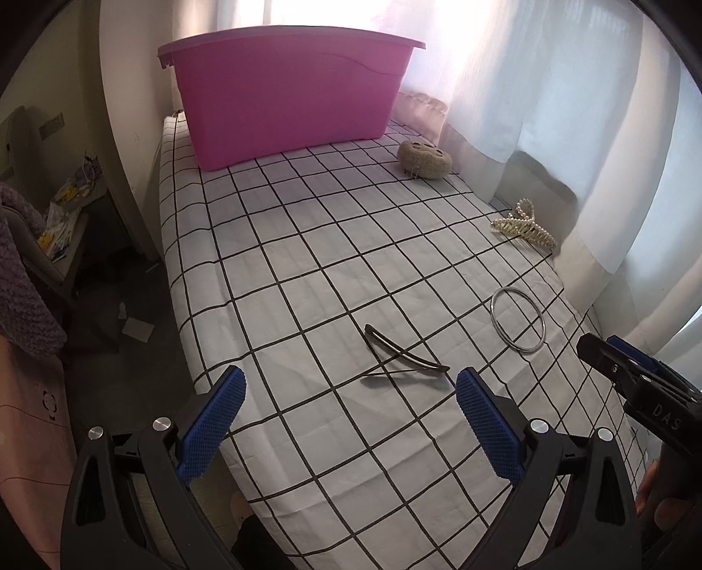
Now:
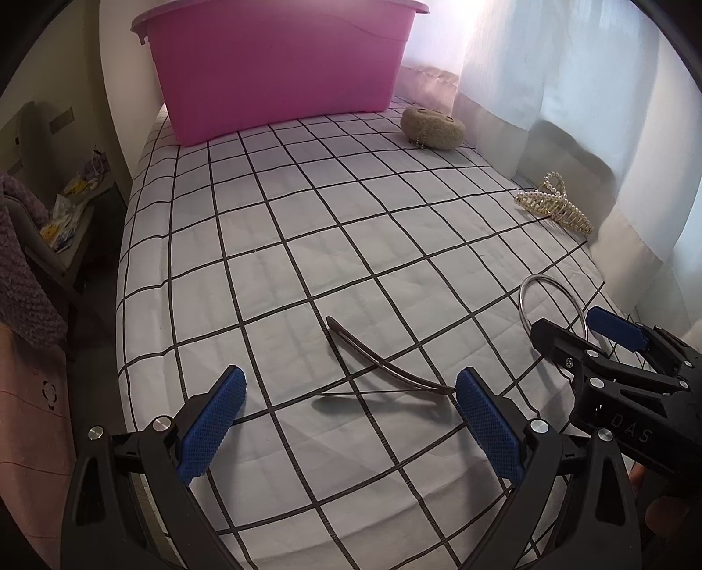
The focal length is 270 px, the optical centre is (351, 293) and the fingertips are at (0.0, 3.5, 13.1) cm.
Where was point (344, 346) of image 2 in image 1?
[376, 343]
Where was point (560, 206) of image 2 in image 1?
[529, 227]
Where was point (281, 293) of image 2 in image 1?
[327, 309]
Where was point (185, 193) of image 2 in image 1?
[223, 221]
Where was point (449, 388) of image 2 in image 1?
[444, 367]
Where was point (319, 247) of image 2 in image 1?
[348, 273]
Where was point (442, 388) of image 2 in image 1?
[440, 367]
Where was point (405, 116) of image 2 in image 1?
[402, 150]
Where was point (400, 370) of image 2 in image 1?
[414, 356]
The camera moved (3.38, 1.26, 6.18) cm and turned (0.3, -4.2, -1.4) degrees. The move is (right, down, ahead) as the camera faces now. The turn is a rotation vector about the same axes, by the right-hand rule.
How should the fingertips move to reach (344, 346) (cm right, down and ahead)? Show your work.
Same point in image 1: (376, 343)
Lens distortion: small
Corrected for the turn = (376, 343) rotated by (-0.3, 4.2, 1.4) degrees = (395, 346)
Shift in x = 395 − 344 = 51 px
Pixels from centre = 395 − 351 = 44 px
Depth = (focal length × move right − pixels from centre × move ahead) ÷ shift = (270 × 3.38 − 44 × 6.18) ÷ 51 = (912.6 − 271.92) ÷ 51 = 640.68 ÷ 51 = 12.6 cm
Right of the camera = (x − centre x) × depth ÷ focal length = (344 − 351) × 12.6 ÷ 270 = -0.3 cm
Down from the camera = (y − centre y) × depth ÷ focal length = (346 − 293) × 12.6 ÷ 270 = 2.5 cm
Offset = (right, down, depth) − fingertips = (-0.3, 2.5, 12.6) − (0.0, 3.5, 13.1) = (-0.3, -1.0, -0.5) cm
Between the fingers? maybe
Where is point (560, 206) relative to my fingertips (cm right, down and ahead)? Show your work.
Same point in image 1: (529, 227)
Lens distortion: too large to triangulate
Depth by eye ≈ 20.0 cm
Right of the camera ≈ 21.2 cm
Down from the camera ≈ -8.8 cm
Offset = (right, down, depth) − fingertips = (21.2, -8.8, 20.0) − (0.0, 3.5, 13.1) = (21.2, -12.3, 6.9) cm
Between the fingers? no
